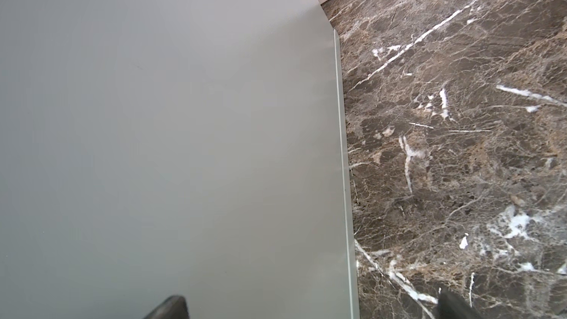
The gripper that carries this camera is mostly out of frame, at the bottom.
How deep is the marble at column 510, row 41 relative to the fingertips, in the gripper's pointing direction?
Around 25.9 cm to go.
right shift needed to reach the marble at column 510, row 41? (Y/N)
Y
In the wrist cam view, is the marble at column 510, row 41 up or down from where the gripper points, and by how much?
7.2 cm up relative to the gripper axis.
